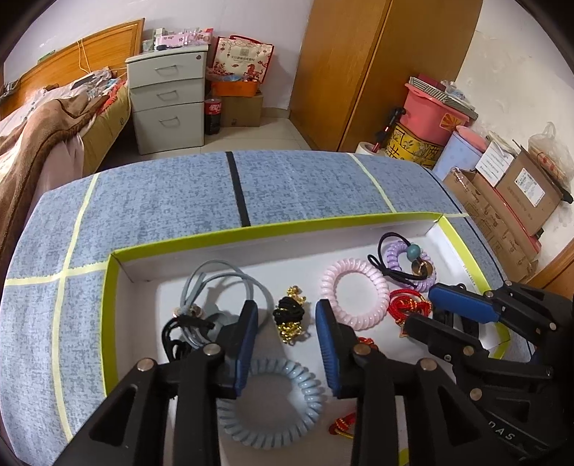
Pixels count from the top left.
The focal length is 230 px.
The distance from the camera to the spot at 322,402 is 10 centimeters.
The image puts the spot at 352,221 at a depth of 15 centimeters.
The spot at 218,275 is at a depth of 13 centimeters.
